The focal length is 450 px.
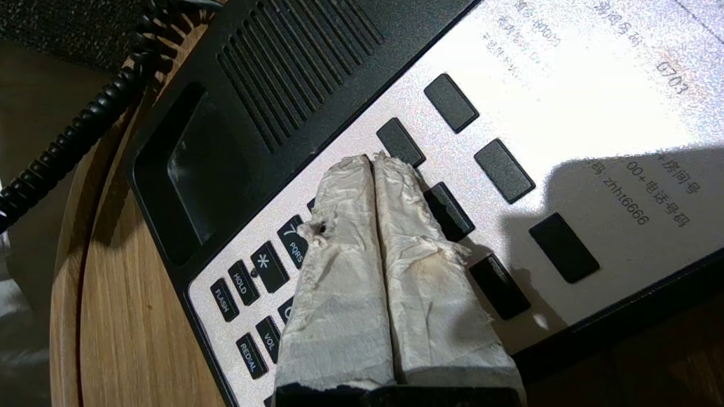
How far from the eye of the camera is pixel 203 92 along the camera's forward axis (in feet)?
0.570

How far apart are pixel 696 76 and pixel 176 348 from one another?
0.726 ft

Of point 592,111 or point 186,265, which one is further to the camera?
point 186,265

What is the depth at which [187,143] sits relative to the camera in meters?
0.184

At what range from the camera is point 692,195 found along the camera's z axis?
0.095 m

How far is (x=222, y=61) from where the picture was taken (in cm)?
16.1

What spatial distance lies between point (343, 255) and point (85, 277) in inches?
9.24

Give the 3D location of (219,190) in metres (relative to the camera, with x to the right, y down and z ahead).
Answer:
(-0.054, -0.005, 0.167)

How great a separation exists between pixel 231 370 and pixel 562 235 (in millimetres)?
120

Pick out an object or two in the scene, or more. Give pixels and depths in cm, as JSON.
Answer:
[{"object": "keys", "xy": [400, 142], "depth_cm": 12.4}]

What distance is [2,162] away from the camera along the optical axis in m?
0.350

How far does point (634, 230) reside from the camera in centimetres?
10.0

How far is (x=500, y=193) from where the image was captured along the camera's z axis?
0.112 meters

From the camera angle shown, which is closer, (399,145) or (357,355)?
(357,355)

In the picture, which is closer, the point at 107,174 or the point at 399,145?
the point at 399,145

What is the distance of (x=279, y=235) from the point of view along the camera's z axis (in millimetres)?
145

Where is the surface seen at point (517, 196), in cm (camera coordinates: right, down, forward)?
(3.6, -0.2, 11.0)

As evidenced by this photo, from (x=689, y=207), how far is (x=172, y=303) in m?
0.207
